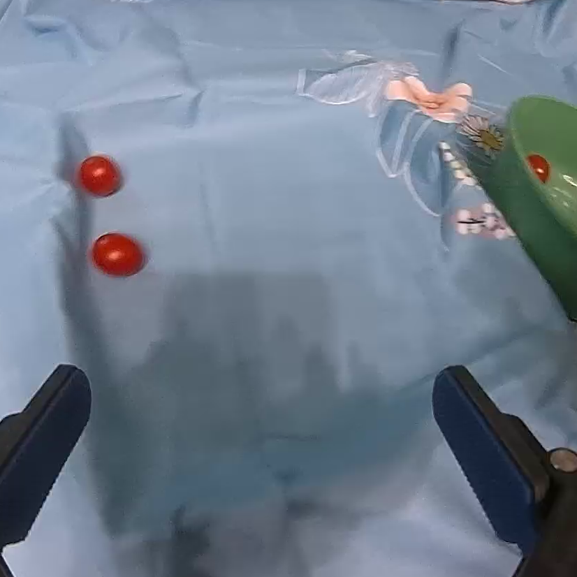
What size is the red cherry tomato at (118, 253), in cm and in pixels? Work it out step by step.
Physical size ~ 2.3 cm
Edge pixels: (118, 232), (118, 276)
Size in pixels = 276 - 232 = 44 px
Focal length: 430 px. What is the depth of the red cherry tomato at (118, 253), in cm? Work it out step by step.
Depth = focal length * physical size / size in pixels = 430 * 2.3 / 44 = 22.5 cm
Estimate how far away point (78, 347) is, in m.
0.181
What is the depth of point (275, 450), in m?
0.181
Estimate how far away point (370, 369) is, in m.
0.211
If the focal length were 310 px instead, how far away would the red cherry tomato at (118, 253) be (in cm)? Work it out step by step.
Depth = focal length * physical size / size in pixels = 310 * 2.3 / 44 = 16.2 cm
